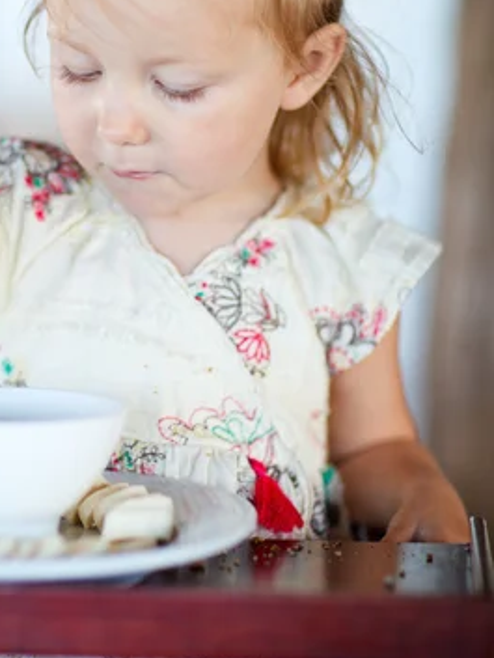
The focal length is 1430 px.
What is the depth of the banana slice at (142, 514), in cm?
81.3
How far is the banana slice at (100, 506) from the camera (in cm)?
88.1
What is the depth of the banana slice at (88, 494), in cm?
89.7
